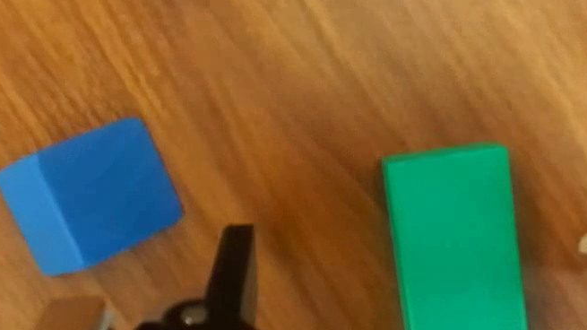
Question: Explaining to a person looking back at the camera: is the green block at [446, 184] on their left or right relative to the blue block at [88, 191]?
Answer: Left.

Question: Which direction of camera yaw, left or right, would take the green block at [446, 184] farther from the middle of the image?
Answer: Left.

